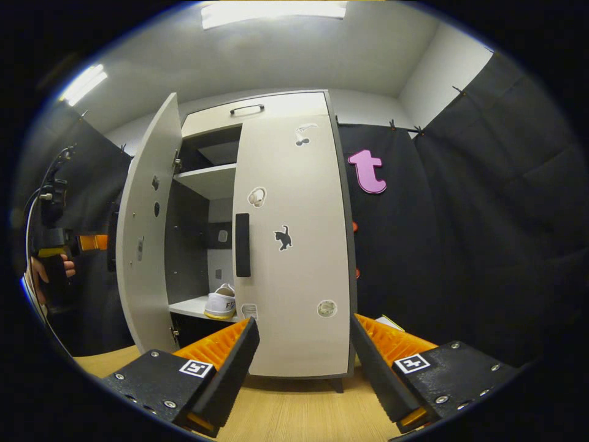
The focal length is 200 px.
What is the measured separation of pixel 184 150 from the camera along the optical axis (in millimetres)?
562

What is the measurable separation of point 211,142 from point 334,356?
2.702 feet

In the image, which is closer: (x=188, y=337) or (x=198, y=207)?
(x=188, y=337)

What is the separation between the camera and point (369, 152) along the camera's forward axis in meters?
0.995

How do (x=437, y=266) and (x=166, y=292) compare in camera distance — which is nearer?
(x=166, y=292)

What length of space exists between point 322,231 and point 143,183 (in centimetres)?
46.9

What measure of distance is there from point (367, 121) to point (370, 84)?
75.3 centimetres

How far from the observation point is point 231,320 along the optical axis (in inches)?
16.00

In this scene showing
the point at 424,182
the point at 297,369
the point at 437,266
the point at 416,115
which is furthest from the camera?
the point at 416,115

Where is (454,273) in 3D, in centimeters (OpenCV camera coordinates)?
(75.2, 27.4, 65.7)

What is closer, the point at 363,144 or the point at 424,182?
the point at 424,182

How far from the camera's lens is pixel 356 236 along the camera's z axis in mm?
889

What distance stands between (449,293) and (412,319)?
0.234 m

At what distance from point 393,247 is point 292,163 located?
675 mm

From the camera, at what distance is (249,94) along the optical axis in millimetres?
1800

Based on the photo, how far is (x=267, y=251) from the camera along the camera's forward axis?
0.410m

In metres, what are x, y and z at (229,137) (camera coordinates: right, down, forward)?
(-0.226, -0.328, 0.598)

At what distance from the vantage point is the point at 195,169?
64.1 centimetres

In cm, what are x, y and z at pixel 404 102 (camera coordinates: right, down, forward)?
(132.7, -166.6, 168.4)

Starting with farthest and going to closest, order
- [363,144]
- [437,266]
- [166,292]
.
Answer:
[363,144]
[437,266]
[166,292]

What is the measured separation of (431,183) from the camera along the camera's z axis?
871 millimetres

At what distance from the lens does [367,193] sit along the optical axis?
93.5 centimetres

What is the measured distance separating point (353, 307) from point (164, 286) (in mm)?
503
